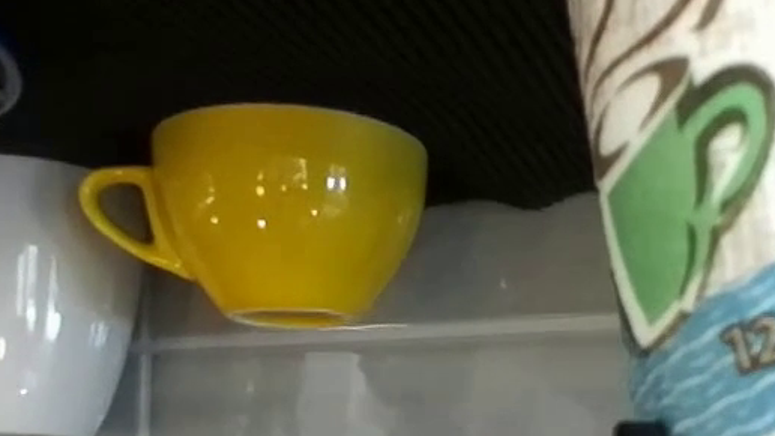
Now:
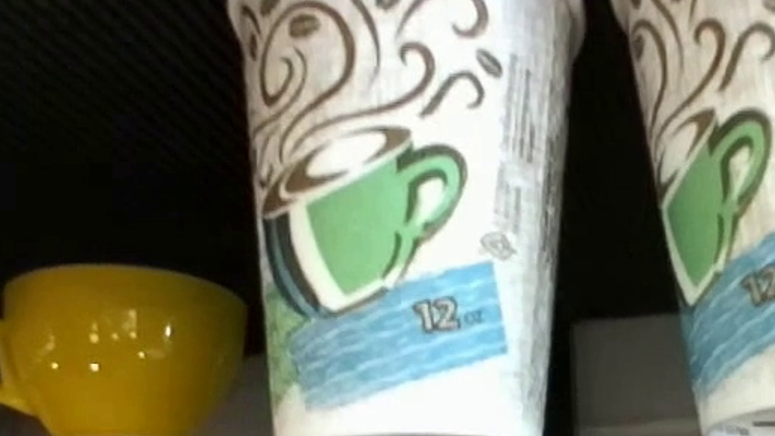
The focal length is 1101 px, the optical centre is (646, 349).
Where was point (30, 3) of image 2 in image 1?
out of view
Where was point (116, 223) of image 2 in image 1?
[298, 51]
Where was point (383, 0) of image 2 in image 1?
out of view
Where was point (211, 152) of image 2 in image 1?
out of view
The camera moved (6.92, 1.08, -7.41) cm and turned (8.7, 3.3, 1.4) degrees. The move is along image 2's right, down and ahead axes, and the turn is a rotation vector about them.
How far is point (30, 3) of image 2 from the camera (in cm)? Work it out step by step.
Same point in image 1: out of view, so can't triangulate
Depth by eye ≈ 26.3 cm
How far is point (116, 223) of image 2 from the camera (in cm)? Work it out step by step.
Same point in image 1: (298, 51)
Lens distortion: small
With the camera's turn undone = (298, 51) rotated by (-8.7, -3.3, -1.4) degrees = (233, 230)
Parallax in x = 233 - 116 = 117 px
Pixels from centre = 233 - 646 = -413 px
Depth = (focal length * move right - pixels from centre * move ahead) / parallax = (1101 * 6.92 - (-413) * (-7.41)) / 117 = (7618.92 - 3060.33) / 117 = 4558.59 / 117 = 39.0 cm
